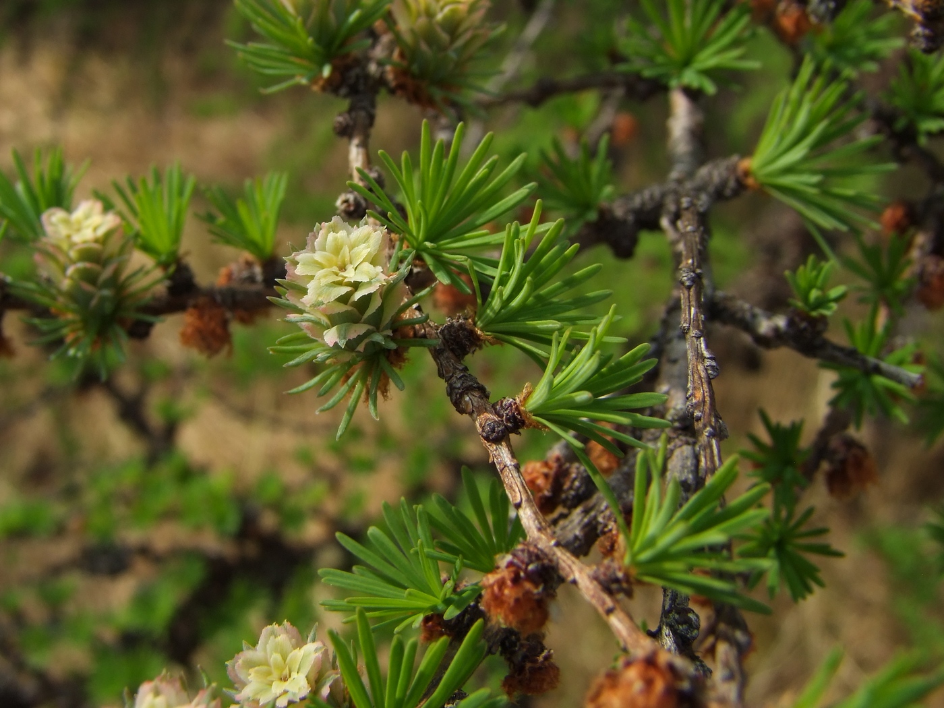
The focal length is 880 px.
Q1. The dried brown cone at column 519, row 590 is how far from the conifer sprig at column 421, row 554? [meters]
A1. 0.013

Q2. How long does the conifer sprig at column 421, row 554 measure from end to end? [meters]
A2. 0.022

